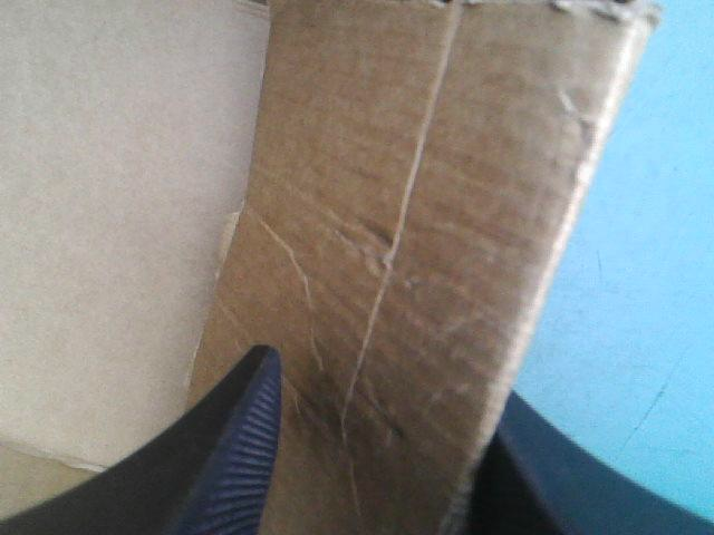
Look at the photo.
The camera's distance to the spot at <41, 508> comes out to 6.2 centimeters.
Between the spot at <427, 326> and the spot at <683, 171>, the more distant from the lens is the spot at <683, 171>.
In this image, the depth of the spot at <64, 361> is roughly 20.5 centimeters.
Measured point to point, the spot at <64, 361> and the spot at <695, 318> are 23.6 centimeters apart.
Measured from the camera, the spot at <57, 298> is 20.3 centimeters away.
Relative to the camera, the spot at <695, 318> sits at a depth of 21.0 centimeters.
